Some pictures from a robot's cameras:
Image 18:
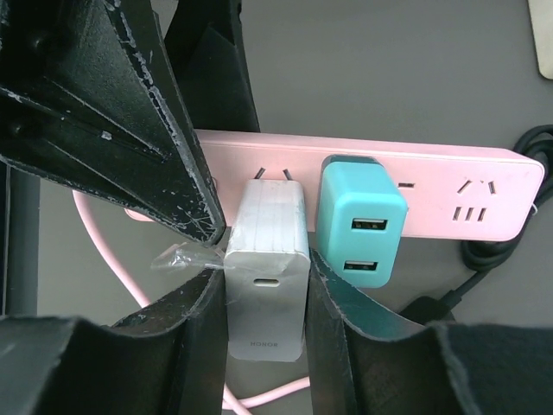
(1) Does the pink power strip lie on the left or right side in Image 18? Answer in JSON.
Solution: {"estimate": "right"}
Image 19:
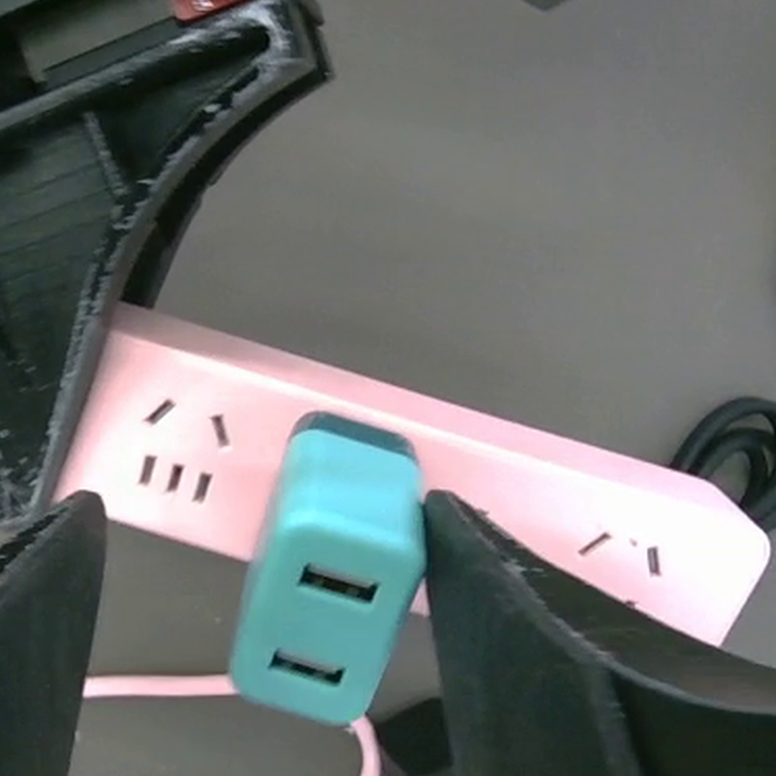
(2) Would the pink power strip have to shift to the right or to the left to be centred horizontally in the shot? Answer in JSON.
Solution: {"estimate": "right"}
